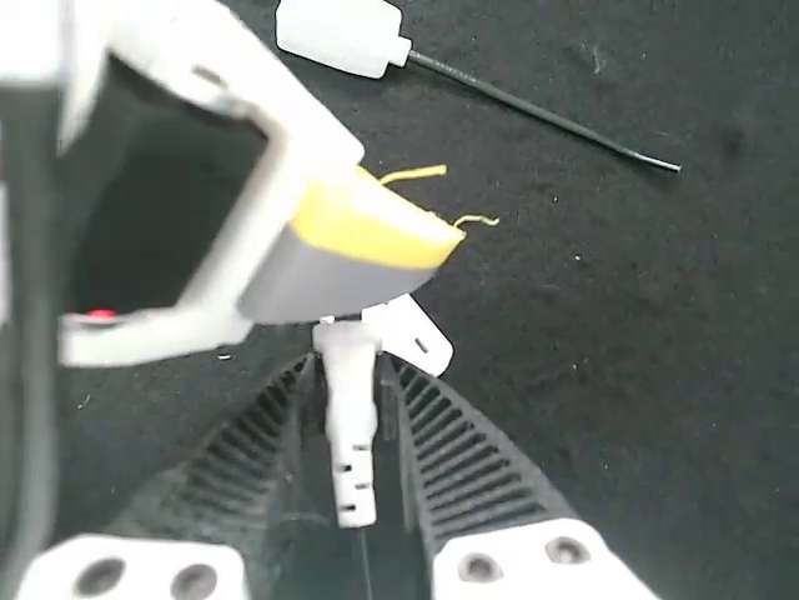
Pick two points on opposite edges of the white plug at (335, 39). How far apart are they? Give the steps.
True size ≈ 5.8 cm
Edges: (277, 39), (408, 39)
Size in the image = 408 - 277 = 131 px
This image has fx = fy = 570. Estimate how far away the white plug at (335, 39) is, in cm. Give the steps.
Distance = focal length * true size / size in the image = 570 * 5.8 / 131 = 25.2 cm
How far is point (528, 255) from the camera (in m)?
0.235
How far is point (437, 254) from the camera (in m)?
0.104
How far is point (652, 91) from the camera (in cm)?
27.3
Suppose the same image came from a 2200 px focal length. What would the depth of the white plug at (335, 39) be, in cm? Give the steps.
Distance = focal length * true size / size in the image = 2200 * 5.8 / 131 = 97.4 cm
